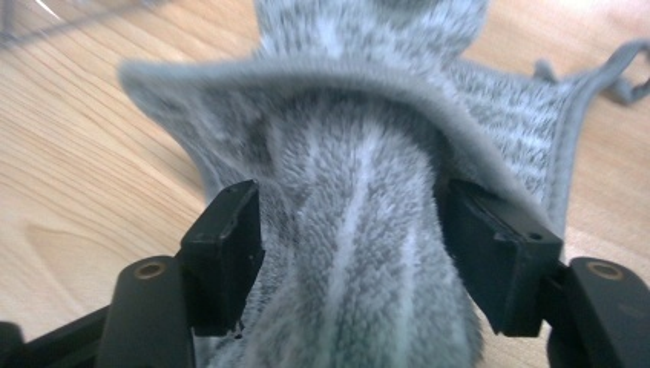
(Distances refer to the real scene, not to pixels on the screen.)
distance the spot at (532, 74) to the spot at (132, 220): 19.3 cm.
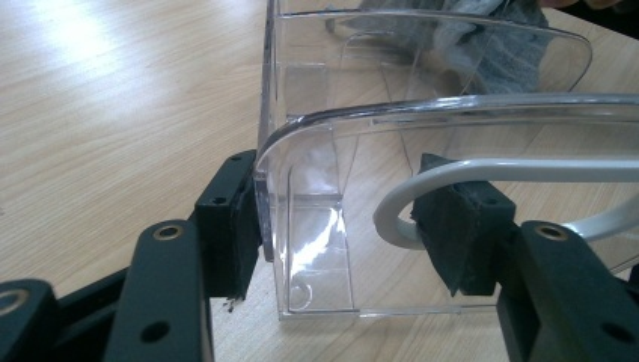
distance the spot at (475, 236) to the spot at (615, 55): 45.1 cm.
